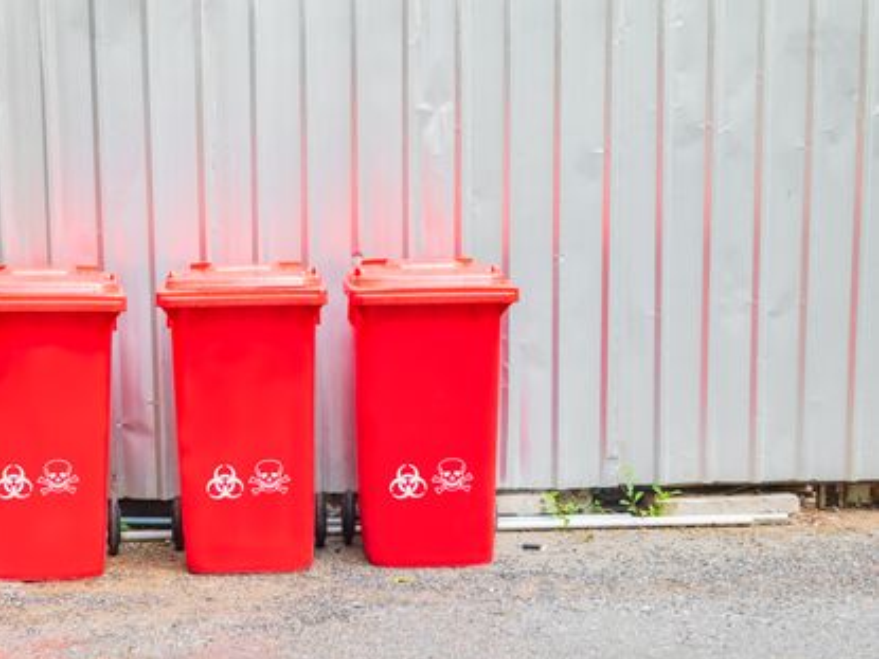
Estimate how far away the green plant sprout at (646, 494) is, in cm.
679.7
